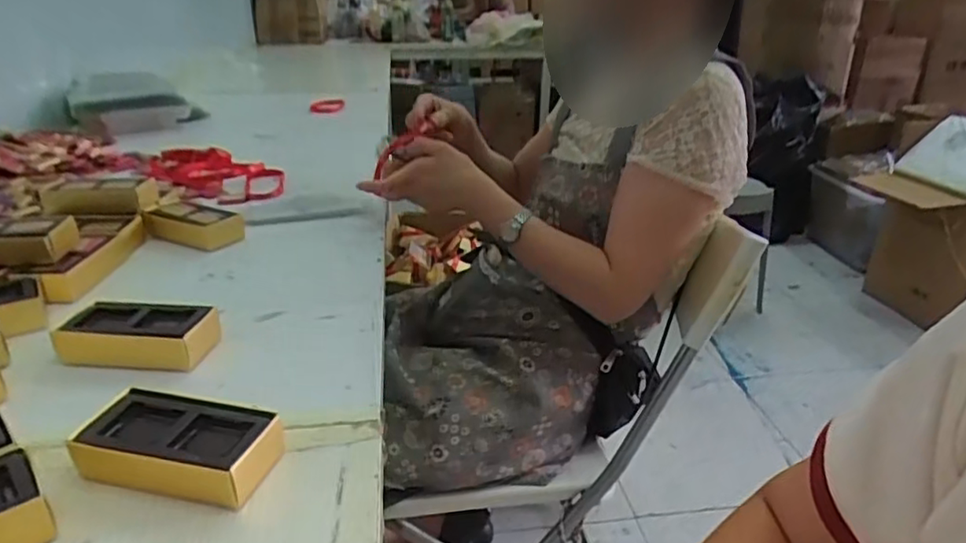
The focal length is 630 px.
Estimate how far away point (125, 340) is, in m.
0.497
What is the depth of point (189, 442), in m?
0.382
